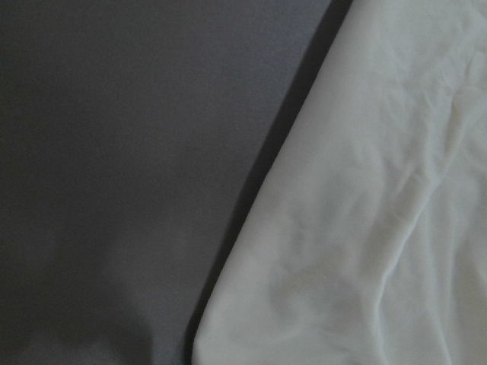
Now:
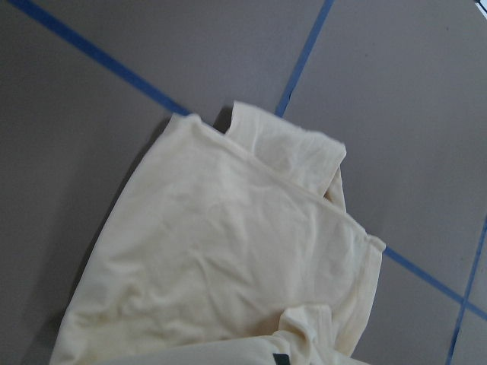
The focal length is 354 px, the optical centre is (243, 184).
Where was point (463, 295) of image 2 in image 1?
out of view
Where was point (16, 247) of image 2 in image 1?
out of view
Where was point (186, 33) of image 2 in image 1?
out of view
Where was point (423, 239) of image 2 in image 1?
out of view
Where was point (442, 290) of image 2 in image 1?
out of view
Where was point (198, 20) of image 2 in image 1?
out of view
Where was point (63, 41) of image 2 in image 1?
out of view
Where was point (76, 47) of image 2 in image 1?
out of view
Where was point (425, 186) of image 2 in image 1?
out of view
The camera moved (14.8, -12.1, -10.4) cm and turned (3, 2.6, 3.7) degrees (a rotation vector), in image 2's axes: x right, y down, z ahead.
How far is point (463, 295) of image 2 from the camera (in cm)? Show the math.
In image 1: out of view, so can't triangulate
Depth ~ 51.5 cm
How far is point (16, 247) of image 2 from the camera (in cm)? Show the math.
In image 1: out of view, so can't triangulate
Depth ~ 25.4 cm
